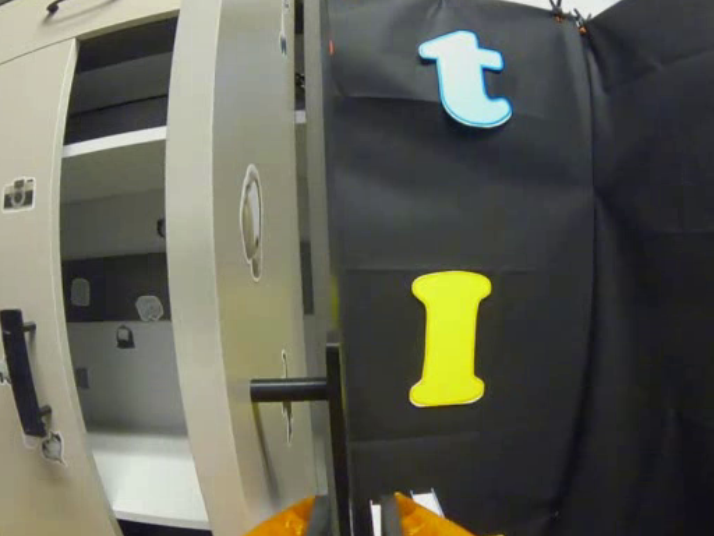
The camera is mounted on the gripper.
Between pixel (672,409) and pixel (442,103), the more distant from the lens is pixel (442,103).
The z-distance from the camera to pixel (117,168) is 7.8 in.
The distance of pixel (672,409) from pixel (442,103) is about 13.4 in.
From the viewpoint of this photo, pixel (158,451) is 9.2 in away.
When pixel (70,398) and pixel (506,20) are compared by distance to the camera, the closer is pixel (70,398).
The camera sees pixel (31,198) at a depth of 6.0 in.
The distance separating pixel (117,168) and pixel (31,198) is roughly 2.1 in.
